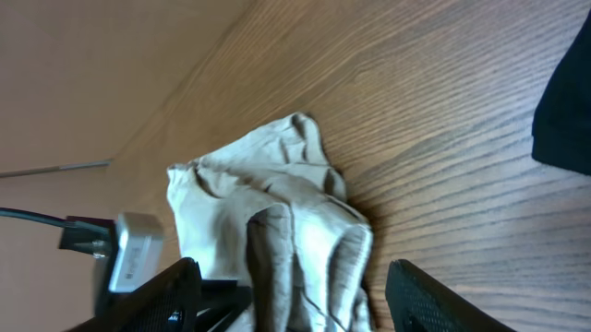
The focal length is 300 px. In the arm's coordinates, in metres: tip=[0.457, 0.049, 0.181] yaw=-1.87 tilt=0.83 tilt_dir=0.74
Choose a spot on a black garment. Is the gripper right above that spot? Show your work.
Black garment: at (560, 132)
Where the gripper would land: (460, 203)
Error right in the picture: about 0.057 m
Error up in the picture: about 0.052 m
Picture right, in the arm's axes = (cos(yaw), sin(yaw)) = (cos(-1.87), sin(-1.87)) = (-0.295, -0.956)
Picture up, in the arm's axes = (-sin(yaw), cos(yaw)) = (0.956, -0.295)
Move = error right * picture right + error up * picture up = 0.057 * (-0.295, -0.956) + 0.052 * (0.956, -0.295) = (0.033, -0.070) m
Goal = tip + move = (0.457, 0.049) + (0.033, -0.070) = (0.490, -0.021) m
Length of the move = sqrt(0.033^2 + (-0.070)^2) = 0.077 m
Lined up (within 0.02 m)? 0.077 >= 0.02, so no
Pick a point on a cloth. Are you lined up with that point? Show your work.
Cloth: at (273, 234)
Where the gripper would land: (460, 203)
Error right in the picture: about -0.148 m
Error up in the picture: about -0.043 m
Picture right, in the arm's axes = (cos(yaw), sin(yaw)) = (cos(-1.87), sin(-1.87)) = (-0.295, -0.956)
Picture up, in the arm's axes = (-sin(yaw), cos(yaw)) = (0.956, -0.295)
Move = error right * picture right + error up * picture up = -0.148 * (-0.295, -0.956) + (-0.043) * (0.956, -0.295) = (0.003, 0.154) m
Goal = tip + move = (0.457, 0.049) + (0.003, 0.154) = (0.460, 0.203) m
Length of the move = sqrt(0.003^2 + 0.154^2) = 0.154 m
Lined up (within 0.02 m)? 0.154 >= 0.02, so no
